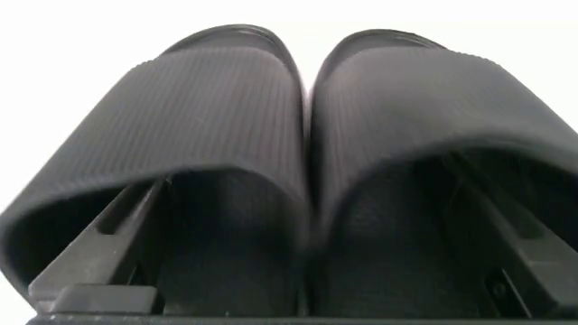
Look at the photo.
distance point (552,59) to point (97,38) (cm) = 28.3
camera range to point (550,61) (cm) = 17.5
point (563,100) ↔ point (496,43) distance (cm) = 5.0
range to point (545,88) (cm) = 16.9
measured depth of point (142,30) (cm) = 18.9
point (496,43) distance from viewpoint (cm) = 18.1
